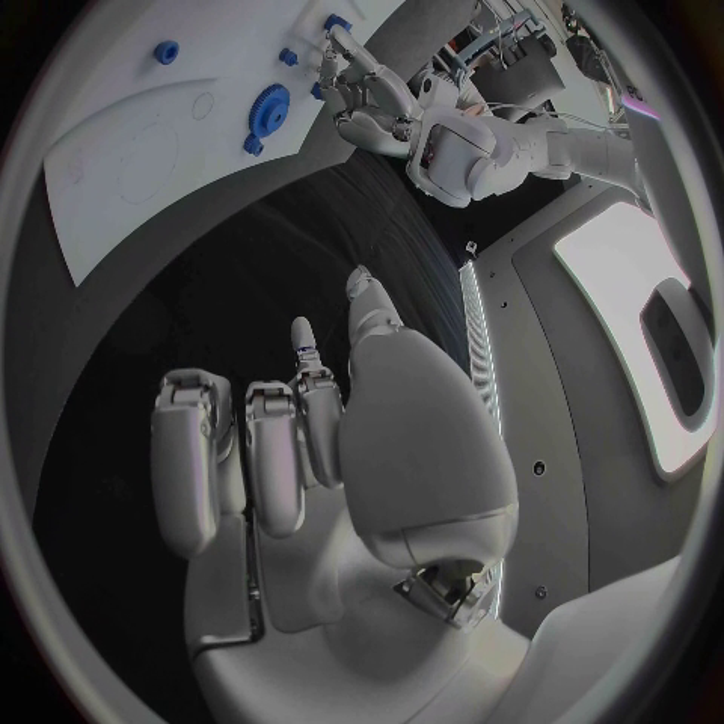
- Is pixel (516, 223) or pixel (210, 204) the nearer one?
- It looks like pixel (210, 204) is nearer.
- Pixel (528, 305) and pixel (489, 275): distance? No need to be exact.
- Best guess: 0.8 m.
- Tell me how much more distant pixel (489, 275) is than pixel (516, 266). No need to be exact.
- Depth difference is 0.3 m.
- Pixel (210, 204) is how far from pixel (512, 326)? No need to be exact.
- About 2.2 m.
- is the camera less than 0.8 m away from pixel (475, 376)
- No
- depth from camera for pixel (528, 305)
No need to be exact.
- The depth is 1.5 m.
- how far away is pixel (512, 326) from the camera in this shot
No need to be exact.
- Its depth is about 1.6 m.
